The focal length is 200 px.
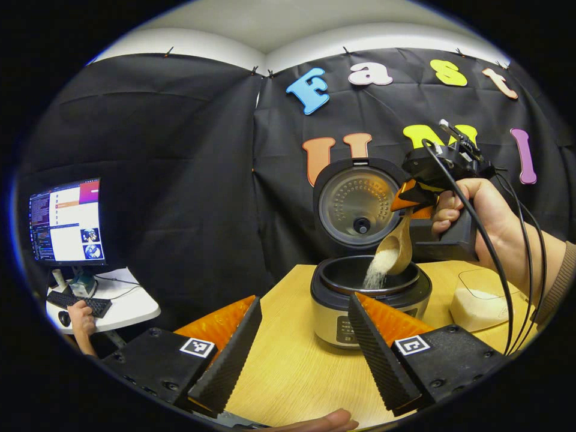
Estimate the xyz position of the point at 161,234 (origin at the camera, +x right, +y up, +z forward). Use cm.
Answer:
(-51.2, -8.3, 64.2)

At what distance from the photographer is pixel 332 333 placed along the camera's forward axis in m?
0.249

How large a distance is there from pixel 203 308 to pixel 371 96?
53.52 inches

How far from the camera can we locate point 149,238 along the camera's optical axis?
0.605 metres

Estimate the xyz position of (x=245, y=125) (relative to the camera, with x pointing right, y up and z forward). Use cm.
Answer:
(-23.7, 53.6, 88.1)

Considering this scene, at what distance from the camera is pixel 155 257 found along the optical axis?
61.8 centimetres

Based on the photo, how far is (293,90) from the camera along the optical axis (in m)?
0.840

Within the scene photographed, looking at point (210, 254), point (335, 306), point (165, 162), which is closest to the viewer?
point (335, 306)

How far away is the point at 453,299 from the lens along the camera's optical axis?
262mm

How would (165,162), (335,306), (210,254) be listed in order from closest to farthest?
(335,306) < (165,162) < (210,254)

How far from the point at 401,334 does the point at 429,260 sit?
0.774m

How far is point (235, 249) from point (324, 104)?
2.986ft

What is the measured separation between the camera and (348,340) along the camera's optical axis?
23.6 cm

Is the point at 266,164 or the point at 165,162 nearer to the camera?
the point at 165,162

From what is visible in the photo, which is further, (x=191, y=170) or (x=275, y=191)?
(x=275, y=191)

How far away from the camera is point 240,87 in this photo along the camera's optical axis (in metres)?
0.830

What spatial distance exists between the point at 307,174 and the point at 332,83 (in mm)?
594

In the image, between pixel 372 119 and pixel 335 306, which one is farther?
pixel 372 119

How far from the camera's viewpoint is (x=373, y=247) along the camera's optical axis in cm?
41.4

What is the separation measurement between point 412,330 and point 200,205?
0.826 meters

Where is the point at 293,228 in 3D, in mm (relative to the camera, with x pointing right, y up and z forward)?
(26, -66, 893)

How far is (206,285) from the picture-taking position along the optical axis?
755mm

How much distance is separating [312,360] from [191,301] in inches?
26.49
